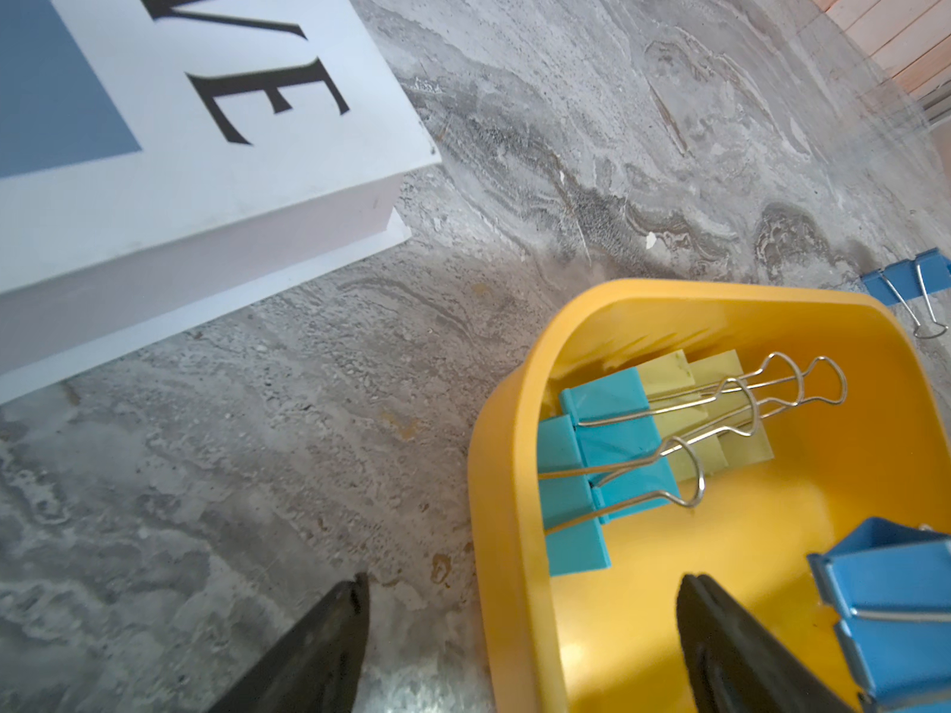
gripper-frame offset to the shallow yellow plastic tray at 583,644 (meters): right 0.021, down 0.065 and forward 0.024
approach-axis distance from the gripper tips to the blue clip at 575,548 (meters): 0.031
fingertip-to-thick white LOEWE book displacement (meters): left 0.073, up 0.088 and forward 0.036
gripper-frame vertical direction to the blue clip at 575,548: down
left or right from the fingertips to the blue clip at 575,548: right
